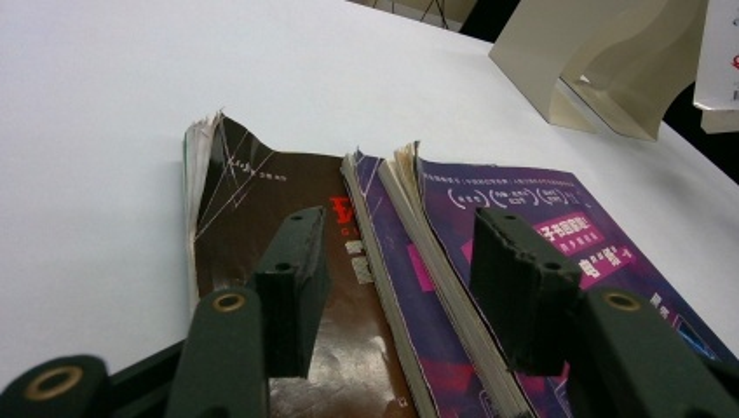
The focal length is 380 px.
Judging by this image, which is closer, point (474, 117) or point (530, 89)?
point (474, 117)

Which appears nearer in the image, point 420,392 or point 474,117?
point 420,392

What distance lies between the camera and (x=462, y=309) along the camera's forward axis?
0.15 metres

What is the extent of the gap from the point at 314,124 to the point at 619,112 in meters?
0.47

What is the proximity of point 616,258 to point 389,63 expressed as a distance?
233mm

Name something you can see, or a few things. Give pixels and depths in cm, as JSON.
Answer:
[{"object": "top purple magazine", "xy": [558, 216], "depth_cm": 23.4}, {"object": "brown magazine", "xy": [260, 201], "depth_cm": 16.8}]

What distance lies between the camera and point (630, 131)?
476 millimetres

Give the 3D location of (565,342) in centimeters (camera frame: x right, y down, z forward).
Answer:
(3.8, 2.6, 7.3)

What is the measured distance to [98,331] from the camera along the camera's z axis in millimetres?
119

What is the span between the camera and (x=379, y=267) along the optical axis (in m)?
0.17

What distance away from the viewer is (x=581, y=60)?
48.5cm

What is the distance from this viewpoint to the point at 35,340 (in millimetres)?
112

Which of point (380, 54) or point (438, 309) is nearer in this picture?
point (438, 309)

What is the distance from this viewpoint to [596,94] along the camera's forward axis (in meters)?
0.52

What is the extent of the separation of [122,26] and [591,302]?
27.4cm

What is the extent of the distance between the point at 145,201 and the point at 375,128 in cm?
14.8

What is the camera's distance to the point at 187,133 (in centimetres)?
16.0

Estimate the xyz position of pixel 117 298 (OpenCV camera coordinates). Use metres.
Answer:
(-0.086, 0.030, 0.128)
